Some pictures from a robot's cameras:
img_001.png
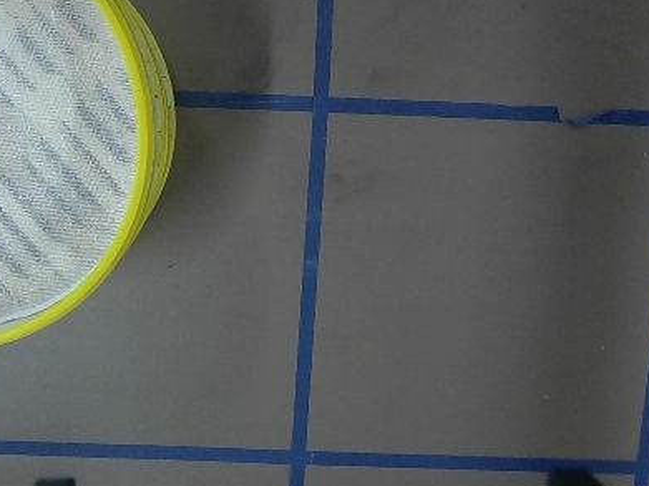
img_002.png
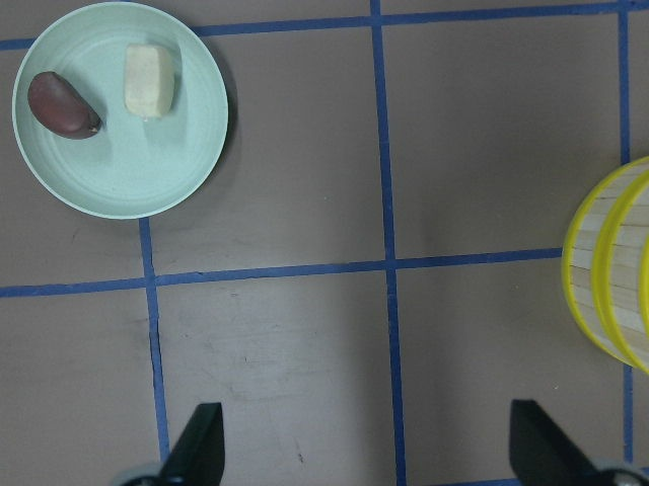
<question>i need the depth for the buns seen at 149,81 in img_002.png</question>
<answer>About 16.9 inches</answer>
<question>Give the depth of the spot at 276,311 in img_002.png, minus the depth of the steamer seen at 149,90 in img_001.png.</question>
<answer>5.0 inches</answer>
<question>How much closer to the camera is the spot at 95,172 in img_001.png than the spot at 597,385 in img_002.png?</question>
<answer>4.2 inches</answer>
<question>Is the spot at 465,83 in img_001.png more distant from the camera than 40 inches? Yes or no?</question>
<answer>No</answer>
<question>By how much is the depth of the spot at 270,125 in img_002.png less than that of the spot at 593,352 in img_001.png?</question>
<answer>2.9 inches</answer>
